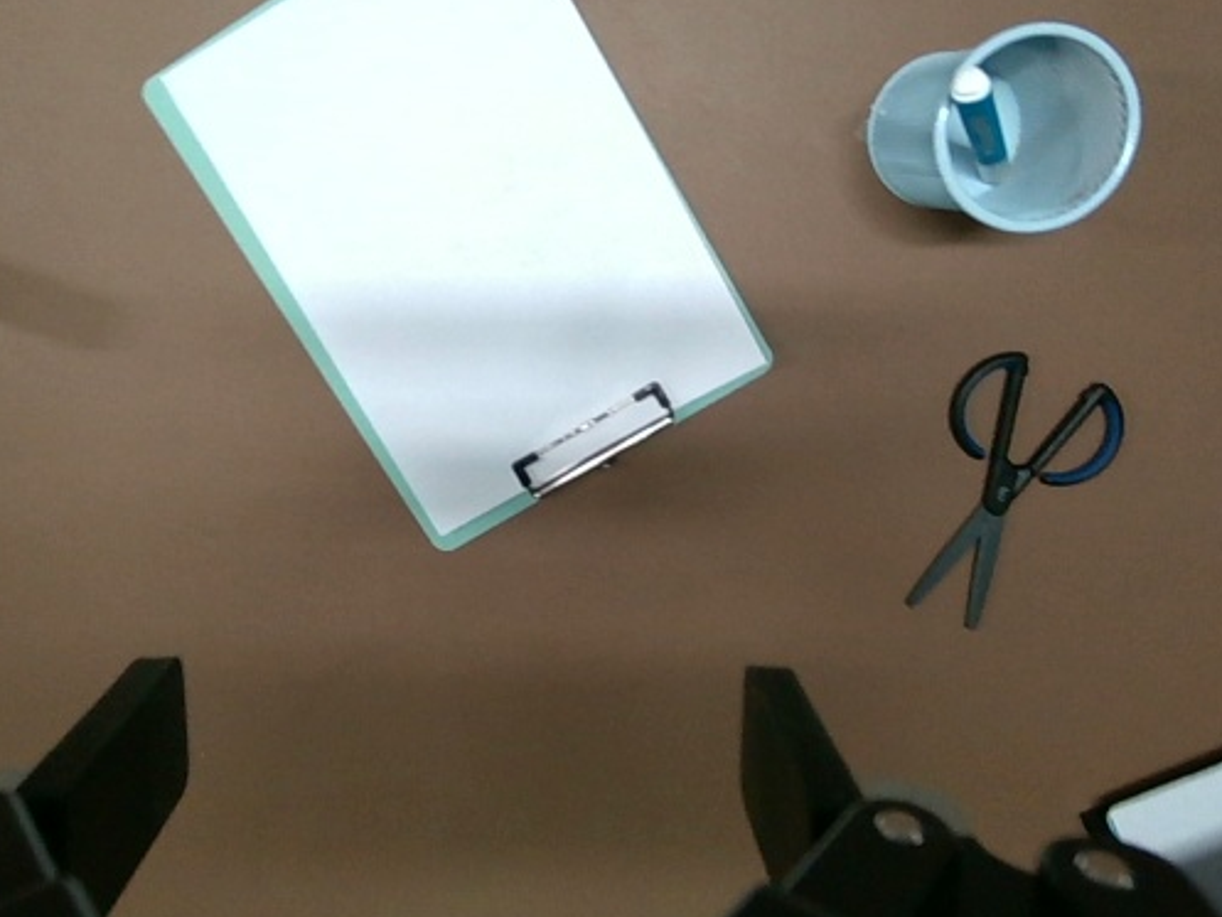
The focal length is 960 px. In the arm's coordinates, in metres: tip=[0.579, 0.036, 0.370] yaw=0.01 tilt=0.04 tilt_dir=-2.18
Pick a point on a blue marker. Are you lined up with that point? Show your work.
Blue marker: at (979, 119)
Where the gripper would land: (525, 350)
Error right in the picture ≈ 0.204 m
Error up in the picture ≈ 0.115 m
Picture right, in the arm's axes = (cos(yaw), sin(yaw)) = (cos(0.01), sin(0.01)) = (1.000, 0.010)
Picture up, in the arm's axes = (-sin(yaw), cos(yaw)) = (-0.010, 1.000)
Move = error right · picture right + error up · picture up = 0.204 · (1.000, 0.010) + 0.115 · (-0.010, 1.000) = (0.203, 0.117) m
Target = tip + move = (0.579, 0.036) + (0.203, 0.117) = (0.782, 0.153) m
Distance to move = √(0.203² + 0.117²) = 0.234 m
Lined up (within 0.02 m)? 0.234 ≥ 0.02, so no
